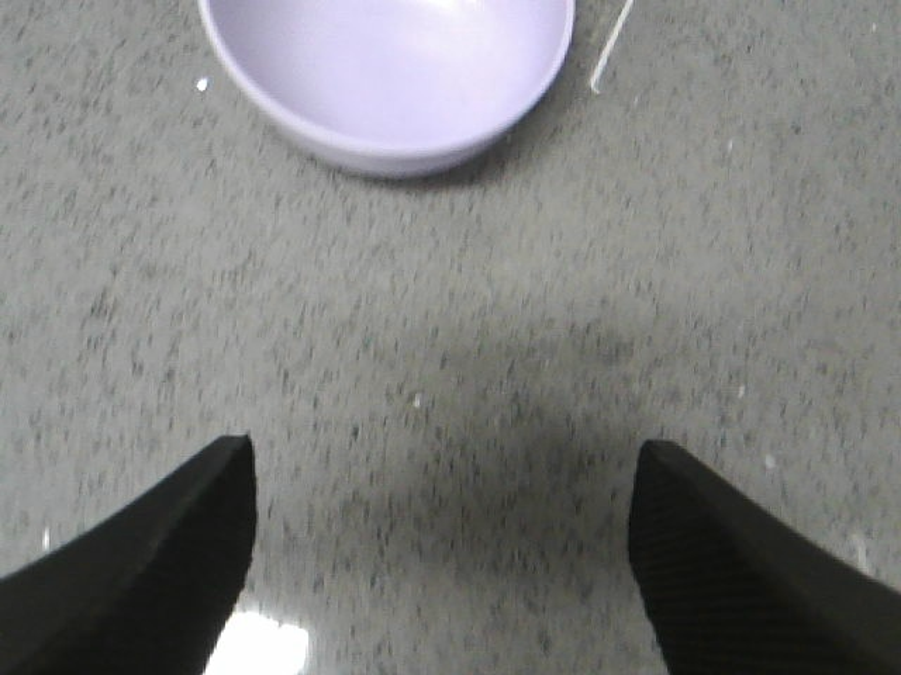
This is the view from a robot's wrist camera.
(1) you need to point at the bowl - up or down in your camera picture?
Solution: Up.
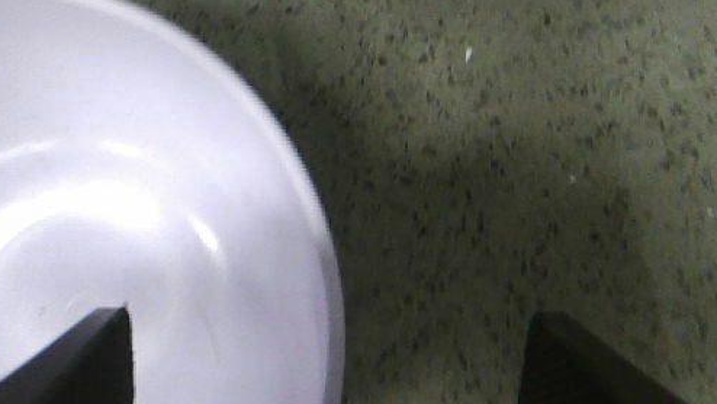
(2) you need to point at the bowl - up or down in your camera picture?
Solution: Up.
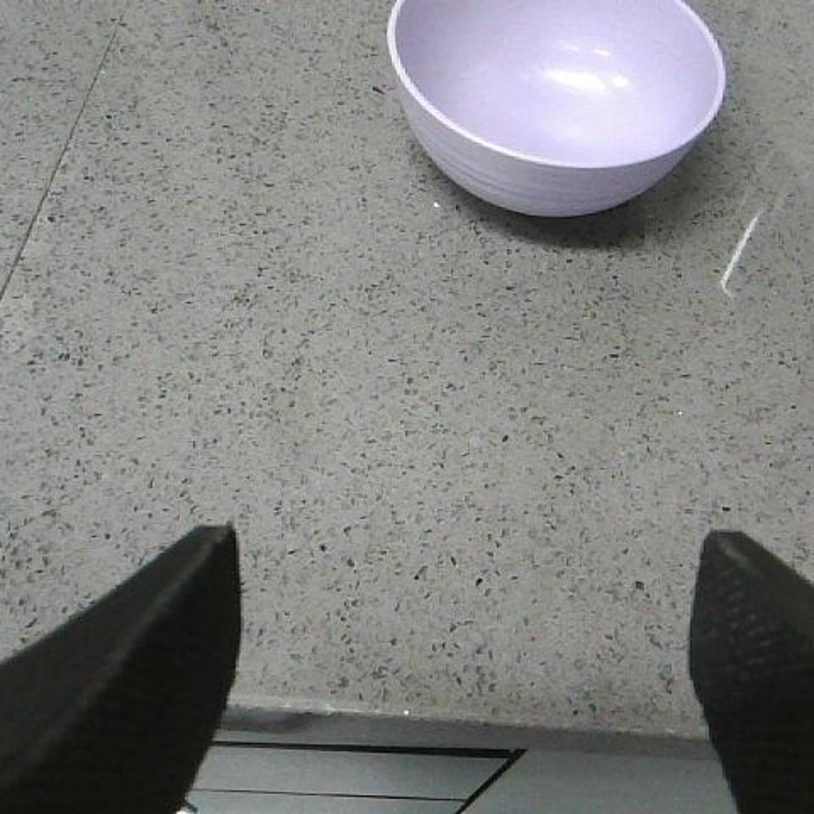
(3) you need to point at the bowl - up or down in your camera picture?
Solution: Up.
